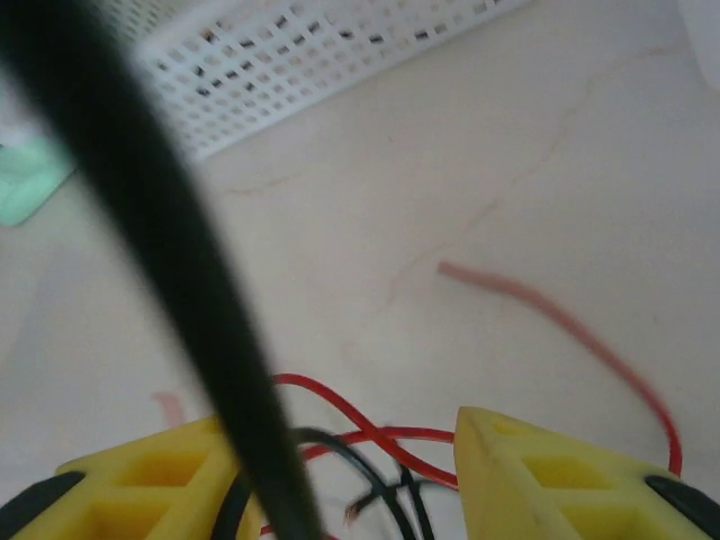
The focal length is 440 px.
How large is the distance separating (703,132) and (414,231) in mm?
123

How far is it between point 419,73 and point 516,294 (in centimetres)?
14.4

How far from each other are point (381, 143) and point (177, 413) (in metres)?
0.195

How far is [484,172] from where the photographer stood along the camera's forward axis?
21.3 cm

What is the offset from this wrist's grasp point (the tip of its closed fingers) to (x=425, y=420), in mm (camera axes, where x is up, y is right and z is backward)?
(-30, 27, -92)

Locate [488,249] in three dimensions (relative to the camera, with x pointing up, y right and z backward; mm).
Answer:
(9, 59, -199)

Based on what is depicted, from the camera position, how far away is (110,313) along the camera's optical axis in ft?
1.042

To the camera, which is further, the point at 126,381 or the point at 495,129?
the point at 126,381

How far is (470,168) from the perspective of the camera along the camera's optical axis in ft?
0.713

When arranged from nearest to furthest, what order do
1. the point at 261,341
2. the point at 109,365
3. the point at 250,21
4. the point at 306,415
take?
the point at 250,21 < the point at 306,415 < the point at 261,341 < the point at 109,365

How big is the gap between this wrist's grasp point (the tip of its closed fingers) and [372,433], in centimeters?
10.8

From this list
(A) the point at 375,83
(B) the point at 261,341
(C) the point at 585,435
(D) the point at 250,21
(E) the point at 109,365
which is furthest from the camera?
(E) the point at 109,365

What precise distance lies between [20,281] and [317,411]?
35.0 centimetres

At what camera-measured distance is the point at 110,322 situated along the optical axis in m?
0.314

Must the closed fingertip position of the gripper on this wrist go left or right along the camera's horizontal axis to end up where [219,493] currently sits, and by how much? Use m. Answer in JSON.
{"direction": "left", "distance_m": 0.022}

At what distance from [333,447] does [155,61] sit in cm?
19.3

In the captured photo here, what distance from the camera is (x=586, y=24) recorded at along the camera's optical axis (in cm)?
21.3

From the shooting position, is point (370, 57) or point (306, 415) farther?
point (370, 57)

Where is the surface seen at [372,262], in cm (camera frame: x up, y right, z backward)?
(0.4, 0.8, -22.6)

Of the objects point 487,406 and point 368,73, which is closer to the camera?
point 487,406

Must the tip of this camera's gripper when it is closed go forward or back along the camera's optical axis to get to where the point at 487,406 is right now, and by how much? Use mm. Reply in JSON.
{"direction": "forward", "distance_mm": 83}

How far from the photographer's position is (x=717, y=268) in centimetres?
15.6

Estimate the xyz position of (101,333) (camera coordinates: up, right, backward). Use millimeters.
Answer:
(-45, -183, -314)

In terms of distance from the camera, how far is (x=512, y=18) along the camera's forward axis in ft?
0.770

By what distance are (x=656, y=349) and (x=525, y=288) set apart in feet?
0.166

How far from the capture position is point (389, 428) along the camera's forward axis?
0.193 metres

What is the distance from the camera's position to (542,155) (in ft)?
0.661
